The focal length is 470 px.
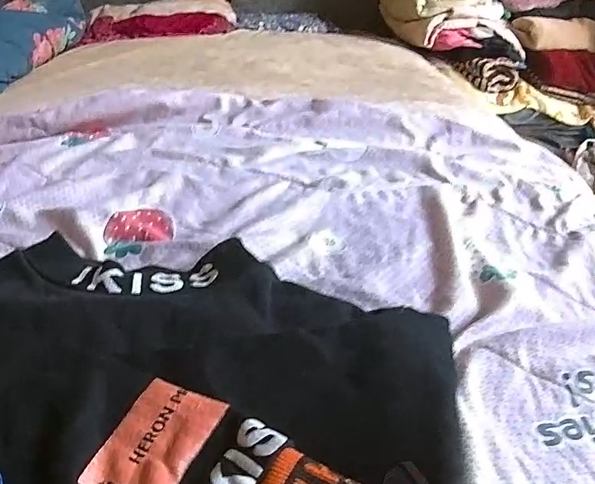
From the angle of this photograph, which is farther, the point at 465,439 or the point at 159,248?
the point at 159,248

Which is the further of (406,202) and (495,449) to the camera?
(406,202)

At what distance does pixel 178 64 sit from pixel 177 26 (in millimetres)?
575

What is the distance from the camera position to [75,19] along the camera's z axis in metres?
1.322

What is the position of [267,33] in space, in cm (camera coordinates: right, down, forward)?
(-6.9, -71.8, 150.6)

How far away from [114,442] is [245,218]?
9.07 inches

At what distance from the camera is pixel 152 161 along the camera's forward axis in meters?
0.474

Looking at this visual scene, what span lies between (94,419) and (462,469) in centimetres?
17.0

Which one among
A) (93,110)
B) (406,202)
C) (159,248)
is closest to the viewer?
(159,248)

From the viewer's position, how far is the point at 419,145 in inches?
22.44

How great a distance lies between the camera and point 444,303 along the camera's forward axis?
31.0cm

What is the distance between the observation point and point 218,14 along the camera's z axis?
1502 mm

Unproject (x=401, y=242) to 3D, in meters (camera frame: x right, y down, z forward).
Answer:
(0.083, -0.002, 0.372)

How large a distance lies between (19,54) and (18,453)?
1.117 m

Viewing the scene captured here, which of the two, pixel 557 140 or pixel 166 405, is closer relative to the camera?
pixel 166 405

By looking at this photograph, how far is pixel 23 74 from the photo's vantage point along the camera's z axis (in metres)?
1.002

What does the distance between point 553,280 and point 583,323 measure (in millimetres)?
54

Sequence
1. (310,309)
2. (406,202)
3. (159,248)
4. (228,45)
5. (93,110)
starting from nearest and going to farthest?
(310,309), (159,248), (406,202), (93,110), (228,45)

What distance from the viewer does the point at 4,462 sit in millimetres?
158

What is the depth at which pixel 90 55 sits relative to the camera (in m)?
1.187

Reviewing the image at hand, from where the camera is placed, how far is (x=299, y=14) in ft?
5.683

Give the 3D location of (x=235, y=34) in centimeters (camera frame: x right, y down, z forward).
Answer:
(-16.9, -70.0, 146.0)

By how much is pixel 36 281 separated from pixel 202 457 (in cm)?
16.7
